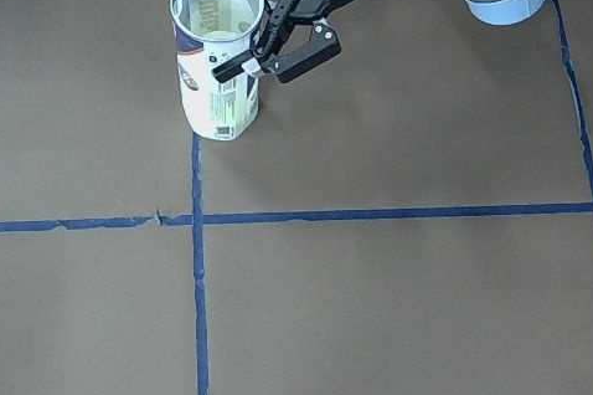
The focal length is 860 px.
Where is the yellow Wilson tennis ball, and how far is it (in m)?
(211, 10), 0.759 m
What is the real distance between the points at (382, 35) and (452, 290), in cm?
28.1
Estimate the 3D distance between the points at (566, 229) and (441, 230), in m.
0.125
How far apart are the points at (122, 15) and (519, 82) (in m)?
0.431
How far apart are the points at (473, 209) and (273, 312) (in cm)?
22.4
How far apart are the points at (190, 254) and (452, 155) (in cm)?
28.5
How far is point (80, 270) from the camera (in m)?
0.809
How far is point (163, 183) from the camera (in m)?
0.846
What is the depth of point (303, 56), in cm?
68.8
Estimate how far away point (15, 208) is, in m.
0.832
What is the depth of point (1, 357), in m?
0.776
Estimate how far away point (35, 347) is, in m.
0.779
